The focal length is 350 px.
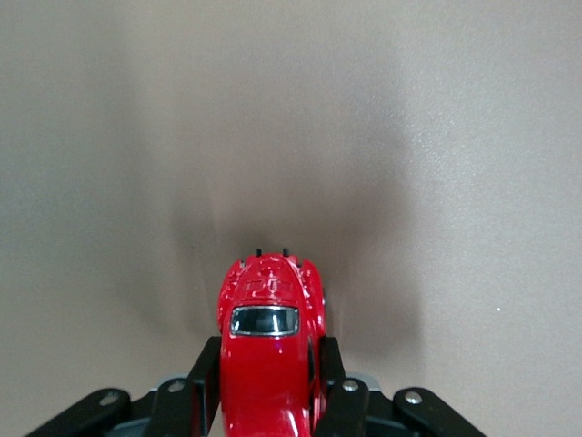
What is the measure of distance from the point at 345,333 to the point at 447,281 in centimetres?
5.1

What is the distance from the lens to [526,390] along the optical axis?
0.152m

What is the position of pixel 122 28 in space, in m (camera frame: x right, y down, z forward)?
(-0.077, -0.087, 0.156)

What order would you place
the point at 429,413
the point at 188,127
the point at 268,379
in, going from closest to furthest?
the point at 429,413 < the point at 268,379 < the point at 188,127

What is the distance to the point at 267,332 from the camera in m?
0.129

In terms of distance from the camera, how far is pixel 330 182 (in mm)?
152

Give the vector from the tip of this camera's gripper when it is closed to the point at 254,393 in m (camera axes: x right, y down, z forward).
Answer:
(-0.004, -0.001, -0.038)

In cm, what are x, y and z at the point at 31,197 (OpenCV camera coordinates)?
(-13.5, -1.3, 18.0)

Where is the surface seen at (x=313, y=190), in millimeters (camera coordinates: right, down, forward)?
(8, -14, 154)

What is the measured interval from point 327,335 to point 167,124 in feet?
0.399

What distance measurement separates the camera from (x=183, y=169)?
16.3cm

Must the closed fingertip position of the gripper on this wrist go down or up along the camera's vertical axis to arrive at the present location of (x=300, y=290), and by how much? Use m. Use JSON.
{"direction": "up", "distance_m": 0.036}

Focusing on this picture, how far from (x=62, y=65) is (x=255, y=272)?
0.135 meters

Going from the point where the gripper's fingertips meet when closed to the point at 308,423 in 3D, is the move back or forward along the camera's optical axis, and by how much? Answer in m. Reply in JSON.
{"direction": "back", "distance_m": 0.034}

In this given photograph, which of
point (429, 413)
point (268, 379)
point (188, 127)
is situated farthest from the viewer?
point (188, 127)

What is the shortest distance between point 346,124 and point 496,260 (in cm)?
8.4

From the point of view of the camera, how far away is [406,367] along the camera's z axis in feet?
0.525

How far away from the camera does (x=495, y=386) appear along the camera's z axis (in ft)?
0.505

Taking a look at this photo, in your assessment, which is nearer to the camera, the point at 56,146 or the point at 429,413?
the point at 429,413

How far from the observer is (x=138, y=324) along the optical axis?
181mm

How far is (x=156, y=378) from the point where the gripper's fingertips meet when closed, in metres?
0.068

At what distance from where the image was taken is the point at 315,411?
13.5 centimetres

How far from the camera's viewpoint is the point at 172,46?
154 millimetres

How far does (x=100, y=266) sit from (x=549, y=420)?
221 millimetres

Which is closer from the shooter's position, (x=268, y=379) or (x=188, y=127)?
(x=268, y=379)

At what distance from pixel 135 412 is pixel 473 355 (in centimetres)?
13.6
